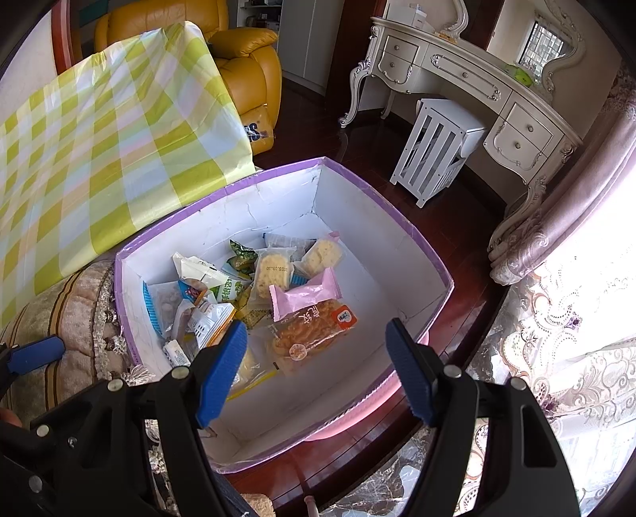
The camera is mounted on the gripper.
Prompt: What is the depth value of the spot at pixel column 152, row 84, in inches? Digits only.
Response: 11.4

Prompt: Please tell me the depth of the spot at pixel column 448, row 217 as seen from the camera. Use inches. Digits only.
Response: 46.3

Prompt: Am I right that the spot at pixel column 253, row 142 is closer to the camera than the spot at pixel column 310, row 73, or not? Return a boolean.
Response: true

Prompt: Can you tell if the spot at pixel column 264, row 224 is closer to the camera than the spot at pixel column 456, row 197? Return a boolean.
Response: true

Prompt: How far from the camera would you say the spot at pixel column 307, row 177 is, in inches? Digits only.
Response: 13.2

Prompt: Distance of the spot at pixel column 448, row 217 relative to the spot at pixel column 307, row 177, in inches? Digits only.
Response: 43.9

